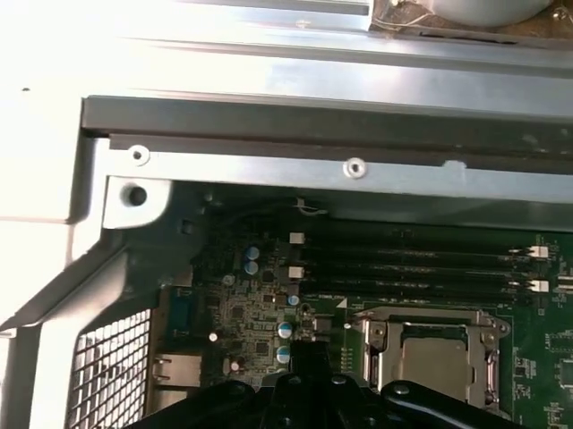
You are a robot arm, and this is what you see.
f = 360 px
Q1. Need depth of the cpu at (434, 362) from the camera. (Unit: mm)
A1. 215 millimetres

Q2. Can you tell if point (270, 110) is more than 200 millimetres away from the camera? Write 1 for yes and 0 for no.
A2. 0

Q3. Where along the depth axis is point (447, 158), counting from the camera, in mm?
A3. 82 millimetres

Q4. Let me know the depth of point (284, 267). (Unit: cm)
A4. 21.7 centimetres

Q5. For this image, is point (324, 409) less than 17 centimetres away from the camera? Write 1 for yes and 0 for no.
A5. 1

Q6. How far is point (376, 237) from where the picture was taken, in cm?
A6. 22.8 centimetres

